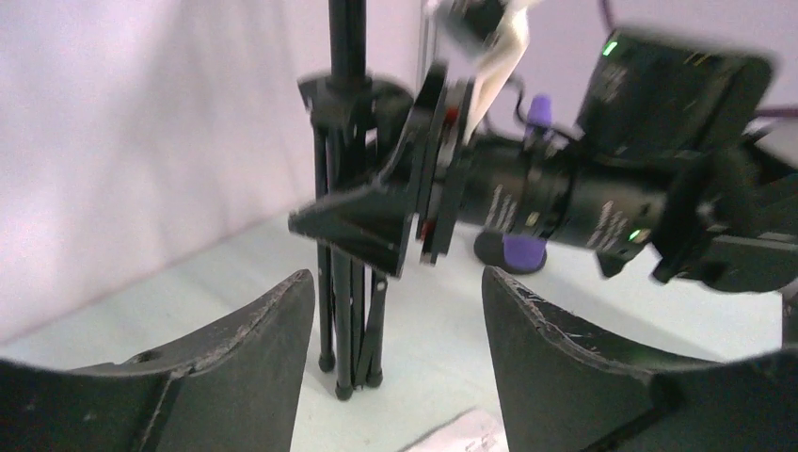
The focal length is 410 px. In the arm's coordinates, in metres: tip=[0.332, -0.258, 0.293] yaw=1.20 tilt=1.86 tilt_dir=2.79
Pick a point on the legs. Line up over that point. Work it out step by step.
Legs: pixel (349, 312)
Where the gripper would land: below the image
Error right in the image ≈ -0.036 m
Error up in the image ≈ 0.131 m
Image right, in the arm's axes = (cos(yaw), sin(yaw)) = (cos(1.20), sin(1.20)) = (0.362, 0.932)
Image up, in the arm's axes = (-sin(yaw), cos(yaw)) = (-0.932, 0.362)
Move = error right × image right + error up × image up = -0.036 × (0.362, 0.932) + 0.131 × (-0.932, 0.362) = (-0.135, 0.014) m
Target = tip + move = (0.332, -0.258) + (-0.135, 0.014) = (0.197, -0.244) m
Length of the move = √((-0.135)² + 0.014²) = 0.136 m
Lined up to begin with (within 0.02 m)? 0.136 ≥ 0.02, so no
